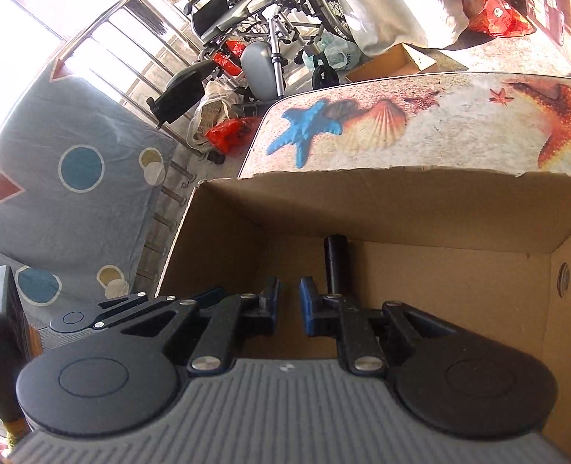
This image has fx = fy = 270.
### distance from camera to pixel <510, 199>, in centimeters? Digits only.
12.1

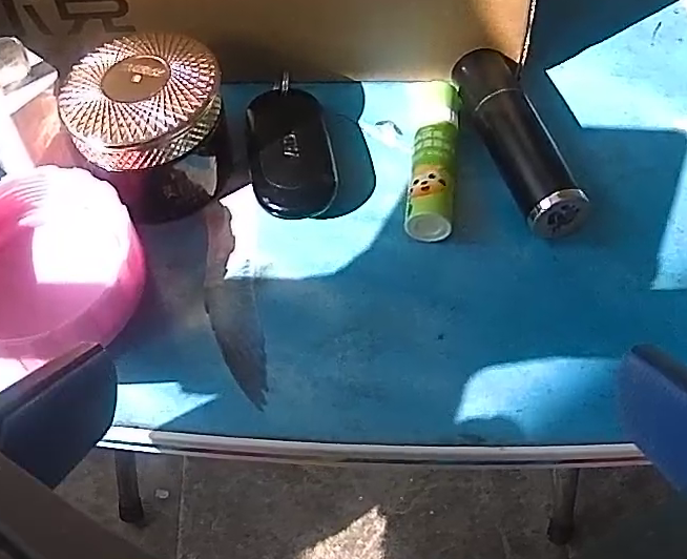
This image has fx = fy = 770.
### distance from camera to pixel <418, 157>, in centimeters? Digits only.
28.3

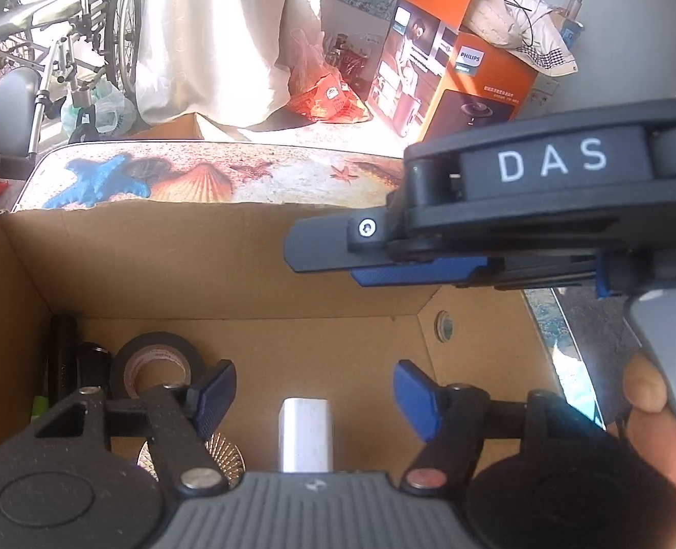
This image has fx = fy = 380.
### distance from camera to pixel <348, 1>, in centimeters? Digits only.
146.6

